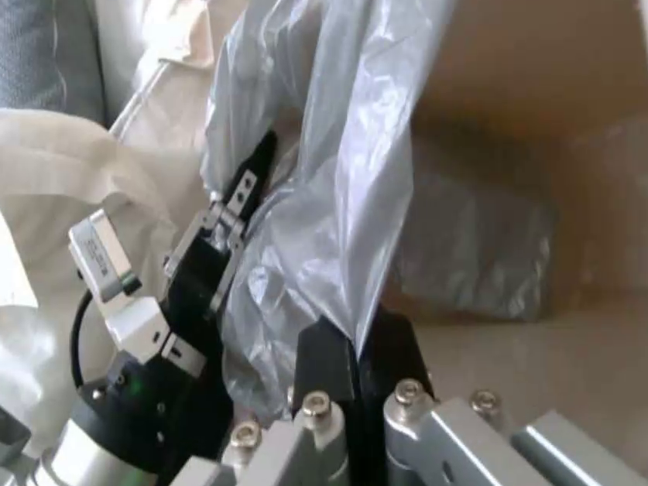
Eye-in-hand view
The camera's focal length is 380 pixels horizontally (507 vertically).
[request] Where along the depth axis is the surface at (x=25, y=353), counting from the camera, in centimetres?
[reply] It's 39.0 centimetres away.
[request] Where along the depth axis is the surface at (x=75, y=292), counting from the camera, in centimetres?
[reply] It's 41.9 centimetres away.
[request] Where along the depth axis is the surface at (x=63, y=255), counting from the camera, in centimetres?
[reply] It's 41.5 centimetres away.
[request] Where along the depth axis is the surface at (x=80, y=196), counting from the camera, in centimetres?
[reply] It's 39.5 centimetres away.
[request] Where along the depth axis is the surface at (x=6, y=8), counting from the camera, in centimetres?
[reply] It's 54.4 centimetres away.
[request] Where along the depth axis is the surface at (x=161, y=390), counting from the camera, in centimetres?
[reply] It's 25.1 centimetres away.
